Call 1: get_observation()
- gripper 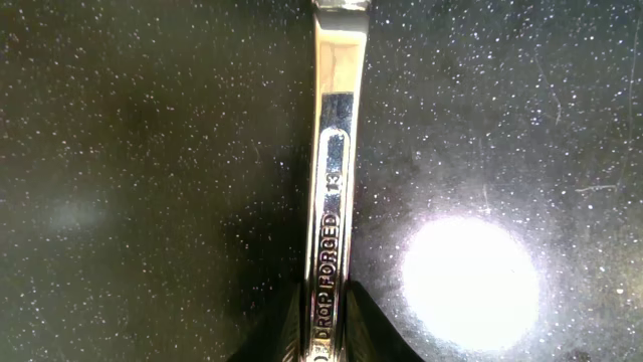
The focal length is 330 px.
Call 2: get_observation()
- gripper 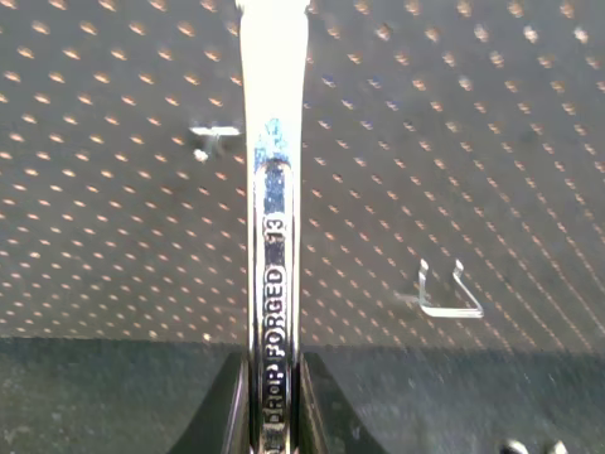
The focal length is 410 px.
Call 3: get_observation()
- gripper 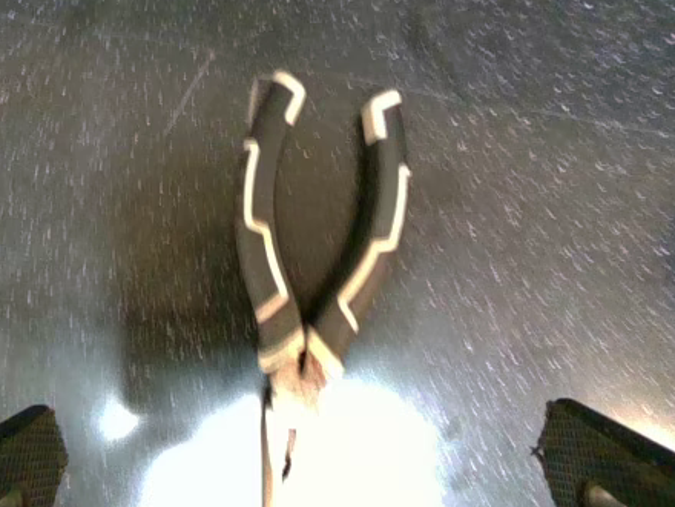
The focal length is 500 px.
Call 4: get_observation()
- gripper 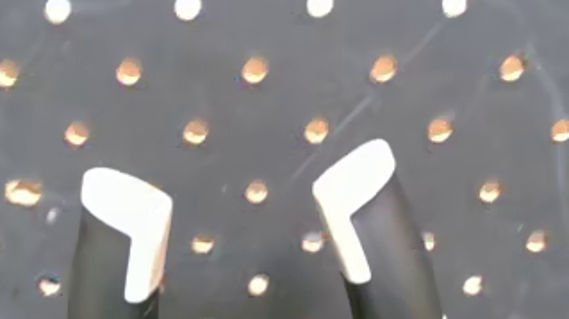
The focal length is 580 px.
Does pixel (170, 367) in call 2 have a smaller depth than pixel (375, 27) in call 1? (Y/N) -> N
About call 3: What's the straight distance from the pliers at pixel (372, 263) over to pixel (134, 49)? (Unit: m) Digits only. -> 0.108
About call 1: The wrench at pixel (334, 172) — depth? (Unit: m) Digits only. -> 0.092
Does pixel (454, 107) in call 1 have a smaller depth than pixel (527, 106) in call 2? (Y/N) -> Y
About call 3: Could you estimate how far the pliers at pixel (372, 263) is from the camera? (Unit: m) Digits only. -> 0.165
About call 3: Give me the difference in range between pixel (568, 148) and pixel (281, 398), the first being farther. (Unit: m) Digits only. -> 0.037
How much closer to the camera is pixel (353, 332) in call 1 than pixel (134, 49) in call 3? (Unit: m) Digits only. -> 0.090
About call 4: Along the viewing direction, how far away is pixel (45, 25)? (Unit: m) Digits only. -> 0.115
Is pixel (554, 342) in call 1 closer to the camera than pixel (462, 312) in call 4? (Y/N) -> Y
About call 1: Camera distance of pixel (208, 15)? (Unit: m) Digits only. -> 0.096
